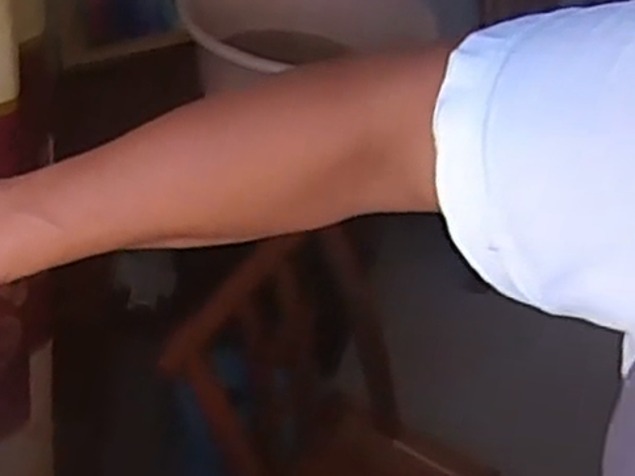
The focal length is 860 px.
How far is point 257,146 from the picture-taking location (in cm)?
41.1

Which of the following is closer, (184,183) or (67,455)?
(184,183)

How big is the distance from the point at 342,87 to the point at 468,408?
1.03 metres

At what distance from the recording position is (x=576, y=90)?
33.3 cm

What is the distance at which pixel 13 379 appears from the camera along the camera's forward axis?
0.74 metres

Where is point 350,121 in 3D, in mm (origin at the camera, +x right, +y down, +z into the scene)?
(12, -52, 407)

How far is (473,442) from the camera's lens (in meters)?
1.36

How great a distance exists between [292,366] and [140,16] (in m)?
0.59

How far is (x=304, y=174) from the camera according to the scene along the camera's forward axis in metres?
0.42

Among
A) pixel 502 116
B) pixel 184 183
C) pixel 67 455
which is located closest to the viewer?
pixel 502 116

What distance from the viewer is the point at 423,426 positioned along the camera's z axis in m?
1.37

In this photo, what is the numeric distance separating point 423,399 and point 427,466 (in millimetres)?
101

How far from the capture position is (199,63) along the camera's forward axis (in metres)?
1.29

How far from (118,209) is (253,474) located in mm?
895

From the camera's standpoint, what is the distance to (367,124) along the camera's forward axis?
40.8 centimetres

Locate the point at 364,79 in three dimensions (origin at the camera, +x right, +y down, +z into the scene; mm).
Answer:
(18, -71, 410)

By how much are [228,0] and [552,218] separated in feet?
3.49

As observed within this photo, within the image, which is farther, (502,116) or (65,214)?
(65,214)

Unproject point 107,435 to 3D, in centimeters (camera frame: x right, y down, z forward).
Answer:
(-29.4, 28.1, 118.2)

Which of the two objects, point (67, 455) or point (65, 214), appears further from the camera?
point (67, 455)

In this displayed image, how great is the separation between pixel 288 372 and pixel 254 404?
7.6 centimetres

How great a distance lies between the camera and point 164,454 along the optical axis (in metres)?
1.22

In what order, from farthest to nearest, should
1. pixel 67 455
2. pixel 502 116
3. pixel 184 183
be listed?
pixel 67 455
pixel 184 183
pixel 502 116
